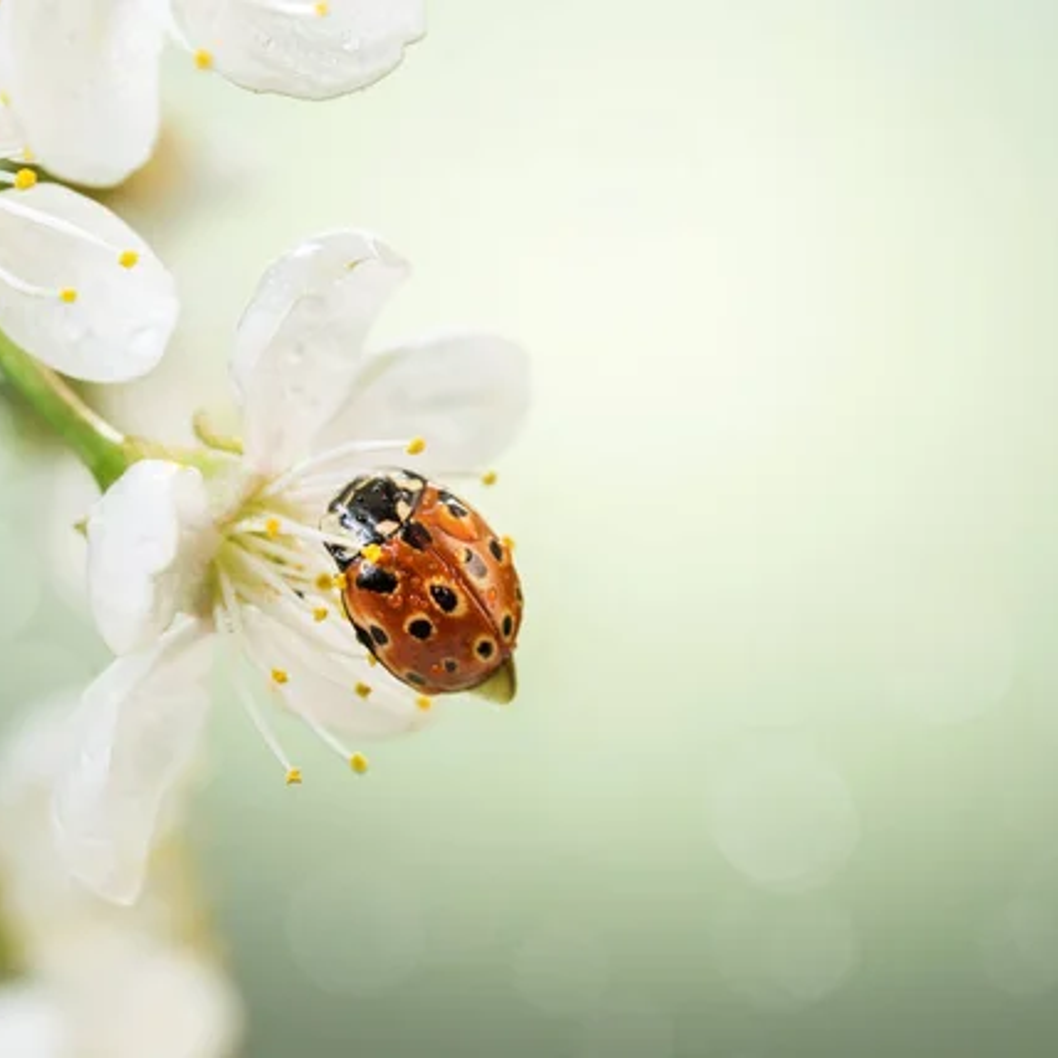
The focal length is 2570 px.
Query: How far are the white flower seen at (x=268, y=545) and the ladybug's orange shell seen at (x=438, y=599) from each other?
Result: ~0.7 cm
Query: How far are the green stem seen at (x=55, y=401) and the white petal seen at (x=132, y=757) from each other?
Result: ~1.3 cm
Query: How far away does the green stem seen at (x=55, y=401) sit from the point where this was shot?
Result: ~8.7 cm
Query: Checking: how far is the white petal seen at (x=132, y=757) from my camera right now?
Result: ~8.4 cm
